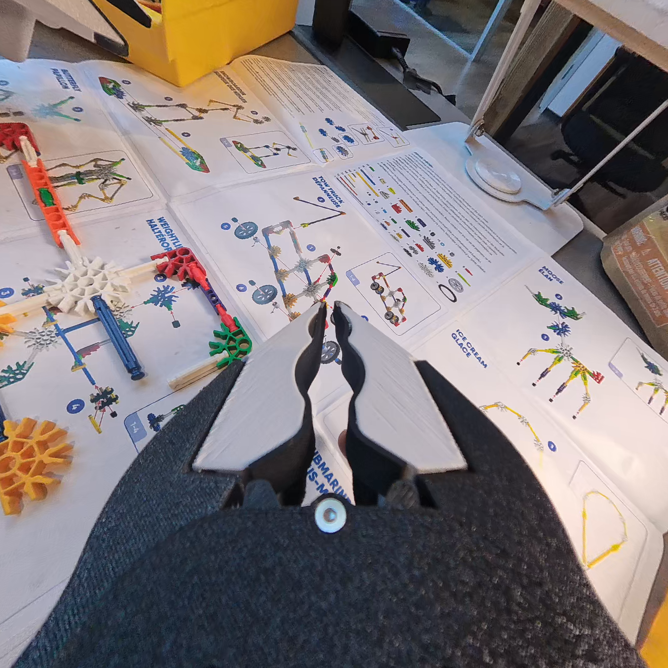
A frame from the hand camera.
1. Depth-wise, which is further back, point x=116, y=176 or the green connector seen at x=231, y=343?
Point x=116, y=176.
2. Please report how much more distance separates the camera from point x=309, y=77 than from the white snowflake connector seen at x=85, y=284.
190 millimetres.
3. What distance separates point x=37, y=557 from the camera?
109 millimetres.
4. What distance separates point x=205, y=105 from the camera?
270 millimetres.
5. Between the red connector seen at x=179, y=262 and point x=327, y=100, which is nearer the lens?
The red connector seen at x=179, y=262.
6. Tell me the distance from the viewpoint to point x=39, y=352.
142 millimetres.
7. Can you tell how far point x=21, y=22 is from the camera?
156 millimetres.
